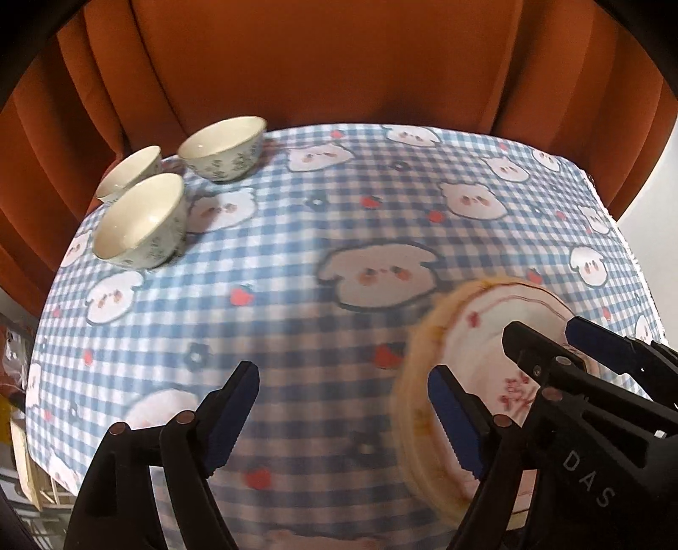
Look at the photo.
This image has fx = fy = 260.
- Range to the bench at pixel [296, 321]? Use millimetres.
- 222 millimetres
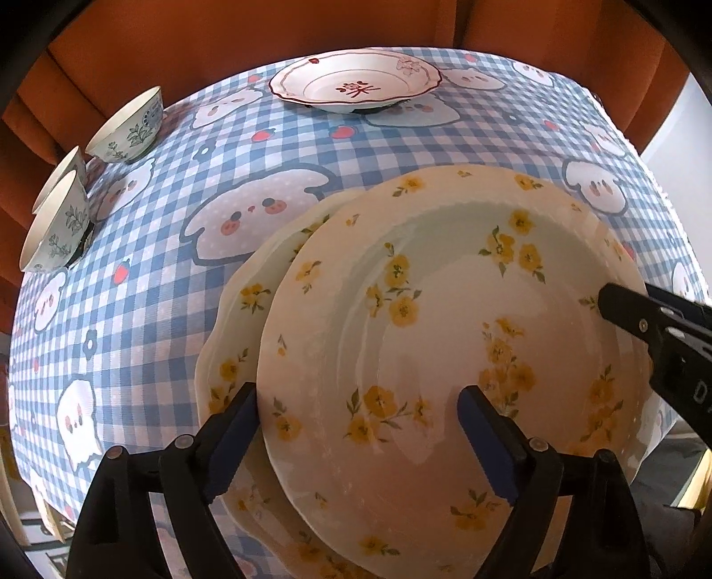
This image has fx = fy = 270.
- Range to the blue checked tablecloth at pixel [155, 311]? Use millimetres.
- 157 millimetres
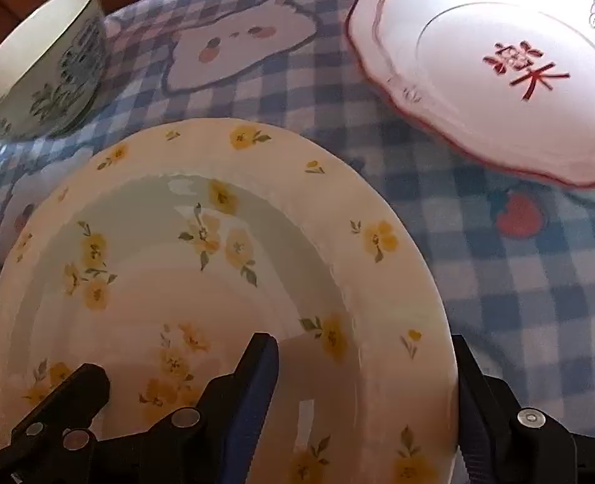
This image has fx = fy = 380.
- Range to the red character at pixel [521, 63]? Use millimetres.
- 158 millimetres
